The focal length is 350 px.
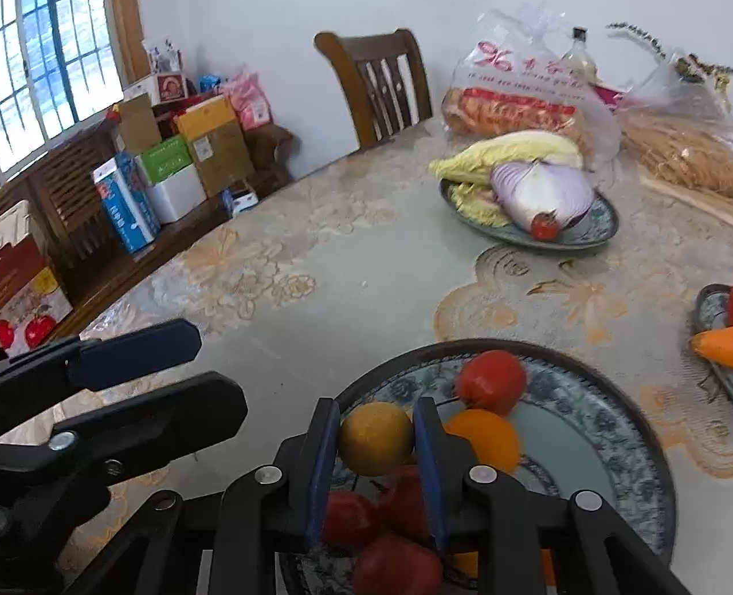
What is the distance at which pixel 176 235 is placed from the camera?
4.181 feet

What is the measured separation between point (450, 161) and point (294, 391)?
0.239 metres

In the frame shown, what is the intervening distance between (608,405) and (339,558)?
14.4 centimetres

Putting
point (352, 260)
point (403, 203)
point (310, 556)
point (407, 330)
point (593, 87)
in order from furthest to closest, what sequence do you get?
point (593, 87)
point (403, 203)
point (352, 260)
point (407, 330)
point (310, 556)

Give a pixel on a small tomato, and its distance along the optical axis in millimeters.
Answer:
(545,227), 228 millimeters

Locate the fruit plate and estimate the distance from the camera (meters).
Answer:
(595, 409), 0.142 meters

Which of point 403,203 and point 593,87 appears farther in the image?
point 593,87

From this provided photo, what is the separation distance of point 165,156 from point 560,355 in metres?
1.594

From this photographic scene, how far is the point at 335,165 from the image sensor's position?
437mm

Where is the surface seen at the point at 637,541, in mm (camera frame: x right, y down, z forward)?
(56, 50, 43)

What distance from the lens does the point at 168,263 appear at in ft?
1.015

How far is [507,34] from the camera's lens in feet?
1.357

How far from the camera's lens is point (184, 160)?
132.8 centimetres

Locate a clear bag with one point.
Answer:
(515, 98)

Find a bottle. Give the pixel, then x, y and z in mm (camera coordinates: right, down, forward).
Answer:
(577,55), at (420, -503, 495)

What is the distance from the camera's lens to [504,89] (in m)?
0.413

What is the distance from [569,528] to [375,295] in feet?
0.637

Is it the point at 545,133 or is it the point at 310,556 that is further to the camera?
the point at 545,133

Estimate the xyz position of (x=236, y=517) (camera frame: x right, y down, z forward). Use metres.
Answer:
(-0.028, 0.046, 0.060)

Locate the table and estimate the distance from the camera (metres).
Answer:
[286, 299], 0.247 metres

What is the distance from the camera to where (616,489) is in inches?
4.46

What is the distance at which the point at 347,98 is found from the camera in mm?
638

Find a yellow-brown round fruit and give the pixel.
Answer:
[375,437]
